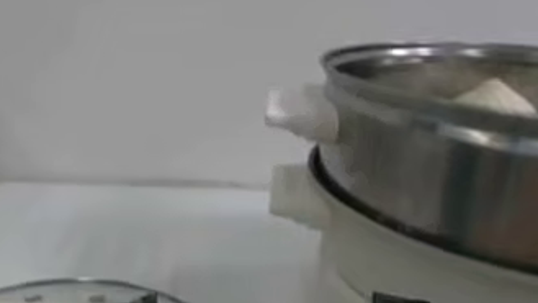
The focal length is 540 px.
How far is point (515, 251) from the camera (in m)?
0.25
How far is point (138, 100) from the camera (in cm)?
70.0
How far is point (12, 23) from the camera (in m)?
0.67
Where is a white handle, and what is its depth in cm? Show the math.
Location: (301, 112)
Edge pixels: (265, 113), (336, 113)
Apparent size = 336 - 265 = 71 px
True size ≈ 4.4 cm
Distance from the camera = focal length * true size / apparent size = 540 * 4.4 / 71 = 33.5 cm
